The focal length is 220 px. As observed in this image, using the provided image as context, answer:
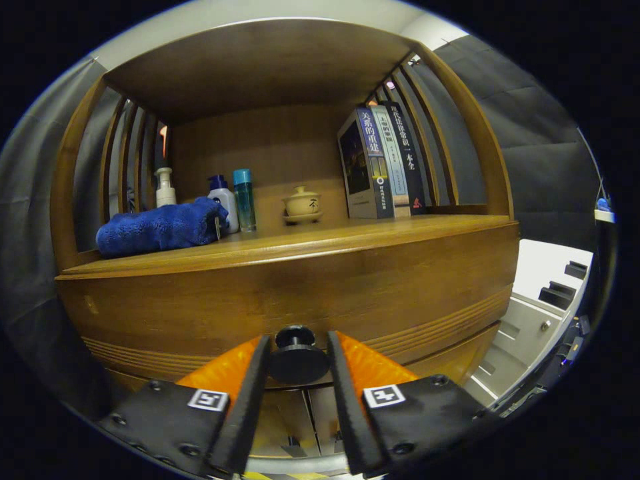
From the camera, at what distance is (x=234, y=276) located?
142 mm

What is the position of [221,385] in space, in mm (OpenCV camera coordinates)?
(-45, 81, 71)

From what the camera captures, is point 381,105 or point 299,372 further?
point 381,105

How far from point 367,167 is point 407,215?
4.67 inches

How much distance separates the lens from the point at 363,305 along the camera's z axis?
0.527ft

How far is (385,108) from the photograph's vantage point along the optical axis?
33.0cm

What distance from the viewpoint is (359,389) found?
2.88 inches

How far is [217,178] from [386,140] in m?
0.351

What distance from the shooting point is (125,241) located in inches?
7.18

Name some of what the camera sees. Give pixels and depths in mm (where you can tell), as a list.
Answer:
- shelf roof [265, 63]
- black round knob [297, 359]: 118 mm
- lidded tea cup [303, 203]: 435 mm
- folded blue towel [161, 228]: 198 mm
- pump bottle [165, 187]: 367 mm
- white bottle [223, 200]

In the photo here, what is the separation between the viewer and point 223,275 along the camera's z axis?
0.462ft

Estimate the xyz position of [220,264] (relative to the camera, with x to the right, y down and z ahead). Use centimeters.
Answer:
(-7.1, 2.0, 14.2)

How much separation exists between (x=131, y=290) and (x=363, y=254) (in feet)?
0.656

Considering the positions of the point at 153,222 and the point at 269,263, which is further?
the point at 153,222

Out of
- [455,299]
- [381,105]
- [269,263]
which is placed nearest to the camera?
[269,263]

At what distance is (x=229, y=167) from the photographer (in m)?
0.475

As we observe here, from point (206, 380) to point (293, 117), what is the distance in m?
0.618

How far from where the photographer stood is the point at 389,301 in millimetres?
165
